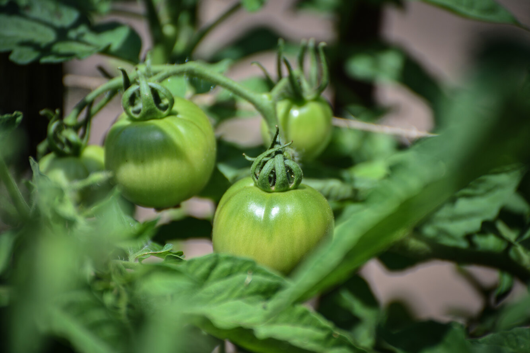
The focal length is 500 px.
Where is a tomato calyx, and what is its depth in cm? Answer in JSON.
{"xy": [275, 169], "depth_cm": 20.7}
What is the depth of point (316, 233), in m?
0.20
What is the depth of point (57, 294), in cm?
13.6
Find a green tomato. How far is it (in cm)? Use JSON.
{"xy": [271, 224], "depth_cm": 19.8}
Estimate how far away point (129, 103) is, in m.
0.22
